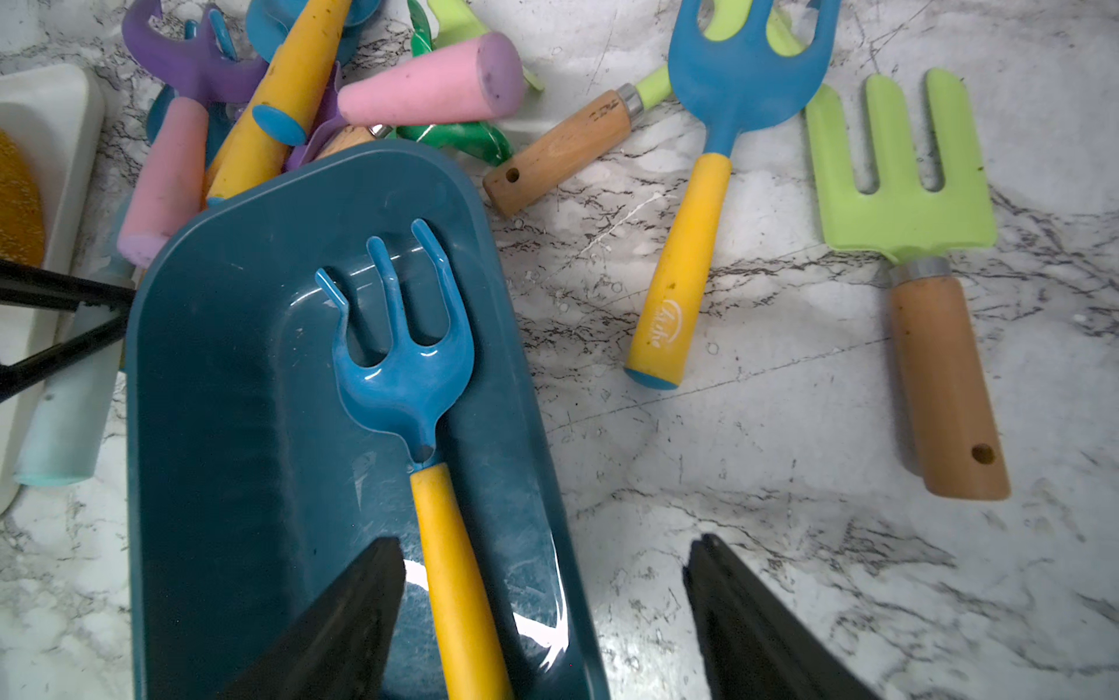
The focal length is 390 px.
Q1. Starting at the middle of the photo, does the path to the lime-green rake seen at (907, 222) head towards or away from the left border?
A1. away from

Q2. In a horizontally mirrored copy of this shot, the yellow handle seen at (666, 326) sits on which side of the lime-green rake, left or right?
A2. right

